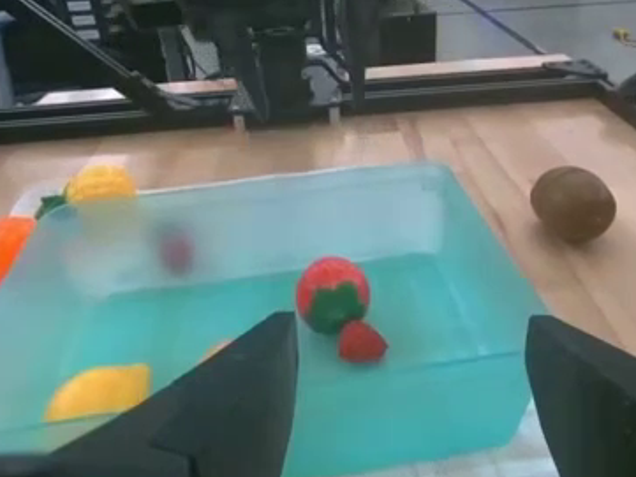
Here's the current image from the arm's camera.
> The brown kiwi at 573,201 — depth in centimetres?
38.8 cm
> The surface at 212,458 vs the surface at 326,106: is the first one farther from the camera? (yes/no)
no
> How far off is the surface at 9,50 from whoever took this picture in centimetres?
202.0 cm
